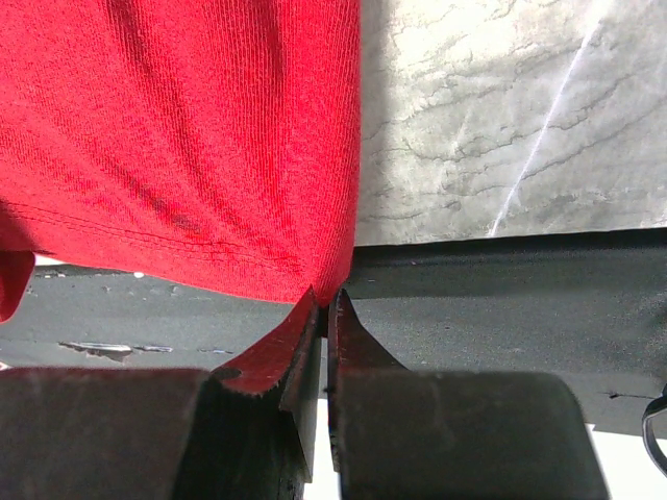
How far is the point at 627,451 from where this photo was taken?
19.9 cm

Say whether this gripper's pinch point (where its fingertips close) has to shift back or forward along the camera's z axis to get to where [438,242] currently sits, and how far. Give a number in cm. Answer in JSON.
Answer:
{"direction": "back", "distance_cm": 2.6}

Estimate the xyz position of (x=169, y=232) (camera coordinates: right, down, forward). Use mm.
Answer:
(-60, -5, 141)

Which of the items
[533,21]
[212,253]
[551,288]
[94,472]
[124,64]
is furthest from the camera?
[212,253]

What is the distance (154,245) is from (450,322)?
0.365 feet

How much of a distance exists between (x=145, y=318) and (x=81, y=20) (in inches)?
6.15

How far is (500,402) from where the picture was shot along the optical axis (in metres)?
0.032

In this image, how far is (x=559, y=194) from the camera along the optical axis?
0.326 feet

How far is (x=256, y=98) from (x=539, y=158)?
0.219 ft

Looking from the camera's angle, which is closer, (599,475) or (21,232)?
(599,475)

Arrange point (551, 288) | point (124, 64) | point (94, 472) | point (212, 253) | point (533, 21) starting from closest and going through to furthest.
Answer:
point (94, 472), point (533, 21), point (124, 64), point (551, 288), point (212, 253)

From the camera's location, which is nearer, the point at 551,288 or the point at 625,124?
the point at 625,124

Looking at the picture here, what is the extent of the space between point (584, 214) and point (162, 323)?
19.4 centimetres

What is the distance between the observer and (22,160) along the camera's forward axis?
12.9cm

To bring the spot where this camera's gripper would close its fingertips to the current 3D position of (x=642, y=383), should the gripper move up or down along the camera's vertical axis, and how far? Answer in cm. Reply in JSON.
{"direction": "down", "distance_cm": 3.2}

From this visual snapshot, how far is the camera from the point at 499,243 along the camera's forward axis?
0.387ft

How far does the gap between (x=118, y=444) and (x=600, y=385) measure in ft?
0.578

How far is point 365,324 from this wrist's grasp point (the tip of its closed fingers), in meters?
0.024

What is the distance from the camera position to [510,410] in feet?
0.104

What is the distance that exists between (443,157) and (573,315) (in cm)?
7.3

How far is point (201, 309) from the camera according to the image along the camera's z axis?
0.623 feet

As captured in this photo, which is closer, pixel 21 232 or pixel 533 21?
pixel 533 21

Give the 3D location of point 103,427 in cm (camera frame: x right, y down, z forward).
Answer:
(-1.8, 1.4, 3.1)

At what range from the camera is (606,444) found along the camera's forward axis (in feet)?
0.650

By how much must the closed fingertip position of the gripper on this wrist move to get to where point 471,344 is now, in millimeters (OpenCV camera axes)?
(55, 18, 8)

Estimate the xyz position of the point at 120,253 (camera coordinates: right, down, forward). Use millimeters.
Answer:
(-85, 2, 157)

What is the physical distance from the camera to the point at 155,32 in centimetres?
9.0
